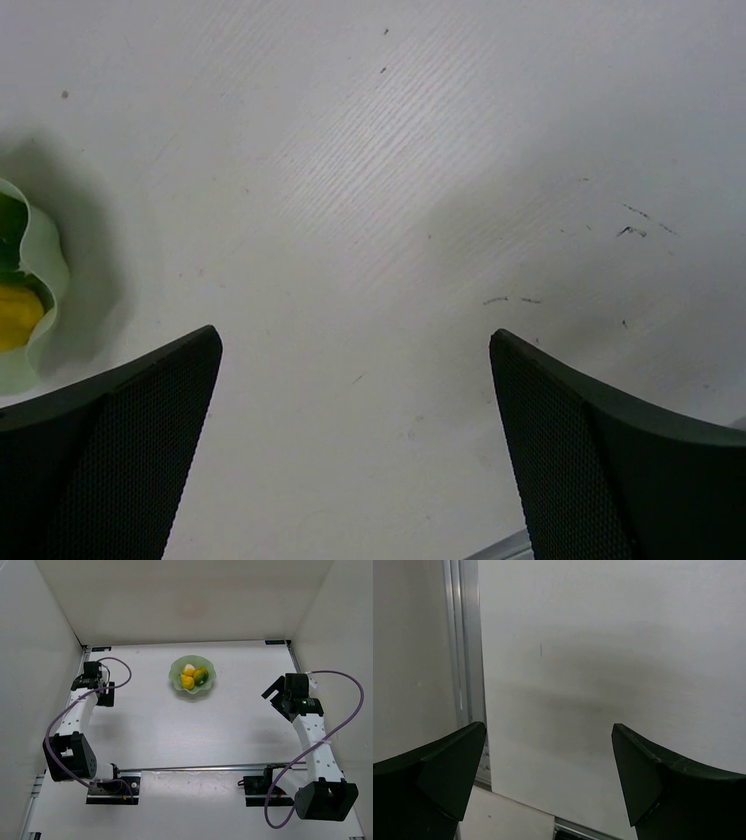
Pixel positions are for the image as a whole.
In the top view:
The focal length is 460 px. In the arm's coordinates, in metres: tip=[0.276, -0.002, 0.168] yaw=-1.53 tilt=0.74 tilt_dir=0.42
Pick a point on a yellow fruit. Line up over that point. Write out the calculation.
Yellow fruit: at (17, 316)
Spot straight below the gripper: (442, 266)
Offset right in the image: about -0.359 m
Offset up in the image: about -0.060 m
Image right, in the arm's axes = (cos(yaw), sin(yaw)) = (cos(-1.53), sin(-1.53)) = (0.041, -0.999)
Image up, in the arm's axes = (-sin(yaw), cos(yaw)) = (0.999, 0.041)
Move = offset right * image right + offset up * image up = -0.359 * (0.041, -0.999) + (-0.060) * (0.999, 0.041) = (-0.075, 0.356) m
Target = tip + move = (0.276, -0.002) + (-0.075, 0.356) = (0.201, 0.354) m
Length of the move = sqrt((-0.075)^2 + 0.356^2) = 0.364 m
Lined up before moving (within 0.02 m)? 0.364 >= 0.02, so no
